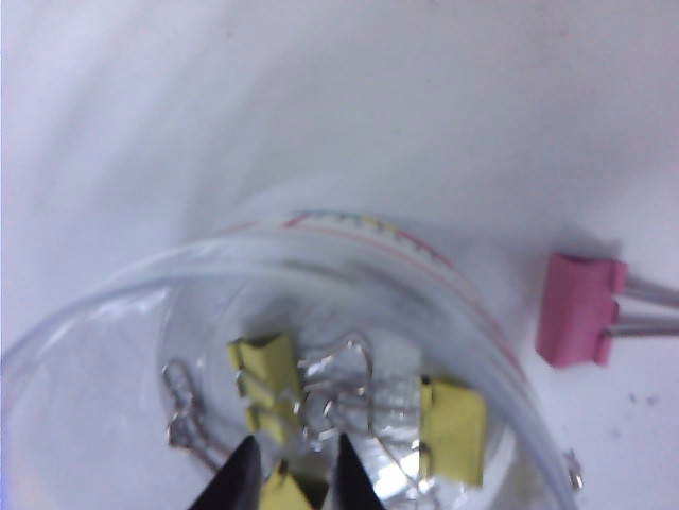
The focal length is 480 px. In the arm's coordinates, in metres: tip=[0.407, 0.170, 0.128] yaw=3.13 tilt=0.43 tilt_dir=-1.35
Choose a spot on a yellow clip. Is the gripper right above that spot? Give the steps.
Yellow clip: pixel (453, 414)
Spot straight below the gripper: (328, 372)
Offset right in the picture ≈ 0.033 m
Offset up in the picture ≈ -0.007 m
Picture right, in the arm's axes = (cos(yaw), sin(yaw)) = (cos(3.13), sin(3.13)) = (-1.000, 0.012)
Picture up, in the arm's axes = (-sin(yaw), cos(yaw)) = (-0.012, -1.000)
Move = offset right * picture right + offset up * picture up = 0.033 * (-1.000, 0.012) + (-0.007) * (-0.012, -1.000) = (-0.033, 0.007) m
New position = tip + move = (0.407, 0.170) + (-0.033, 0.007) = (0.374, 0.177) m
Distance to move = sqrt((-0.033)^2 + 0.007^2) = 0.034 m
Lined up (within 0.02 m)? 0.034 >= 0.02, so no
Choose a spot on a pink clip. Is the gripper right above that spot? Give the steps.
Pink clip: pixel (578, 312)
Spot straight below the gripper: (328, 372)
Offset right in the picture ≈ 0.060 m
Offset up in the picture ≈ 0.022 m
Picture right, in the arm's axes = (cos(yaw), sin(yaw)) = (cos(3.13), sin(3.13)) = (-1.000, 0.012)
Picture up, in the arm's axes = (-sin(yaw), cos(yaw)) = (-0.012, -1.000)
Move = offset right * picture right + offset up * picture up = 0.060 * (-1.000, 0.012) + 0.022 * (-0.012, -1.000) = (-0.060, -0.021) m
New position = tip + move = (0.407, 0.170) + (-0.060, -0.021) = (0.347, 0.149) m
Distance to move = sqrt((-0.060)^2 + (-0.021)^2) = 0.064 m
Lined up (within 0.02 m)? 0.064 >= 0.02, so no
